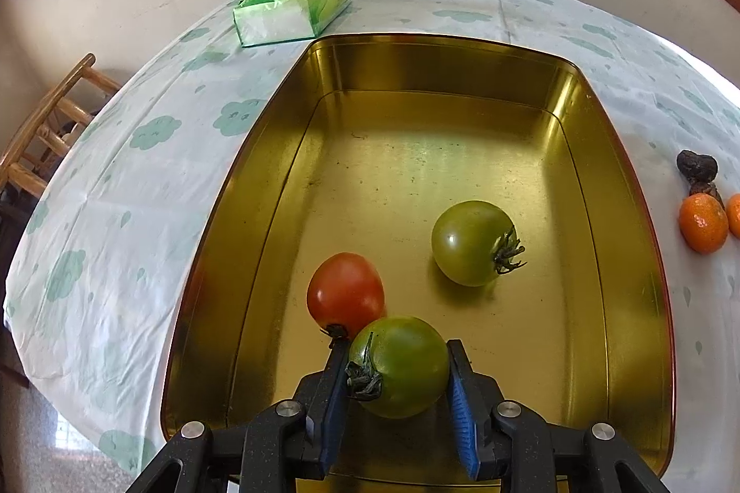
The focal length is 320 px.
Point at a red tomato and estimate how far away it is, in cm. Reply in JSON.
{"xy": [346, 289], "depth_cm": 11.7}
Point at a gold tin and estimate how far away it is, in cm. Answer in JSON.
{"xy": [642, 245], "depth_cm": 10.7}
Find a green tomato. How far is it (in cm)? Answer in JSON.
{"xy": [401, 368], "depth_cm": 9.6}
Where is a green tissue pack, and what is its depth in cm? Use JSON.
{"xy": [294, 9], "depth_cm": 23.0}
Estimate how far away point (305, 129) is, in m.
0.188
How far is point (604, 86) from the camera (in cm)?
22.9
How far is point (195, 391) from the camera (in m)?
0.095
